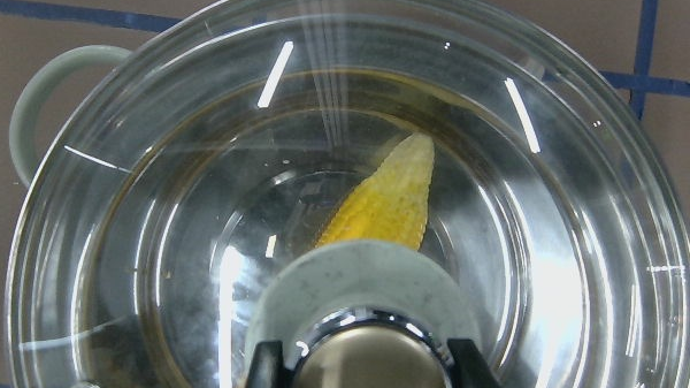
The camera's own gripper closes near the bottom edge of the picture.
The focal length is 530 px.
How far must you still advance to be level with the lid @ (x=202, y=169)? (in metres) 0.083 m.
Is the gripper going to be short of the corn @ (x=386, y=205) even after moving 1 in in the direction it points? Yes.
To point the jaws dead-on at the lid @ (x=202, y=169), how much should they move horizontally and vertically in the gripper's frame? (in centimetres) The in-plane displacement from the gripper axis to the lid @ (x=202, y=169) amounts to 6.7 cm to the left and 5.4 cm up.
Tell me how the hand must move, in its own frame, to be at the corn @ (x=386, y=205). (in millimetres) Move 16 mm to the right, 38 mm up and 83 mm forward.
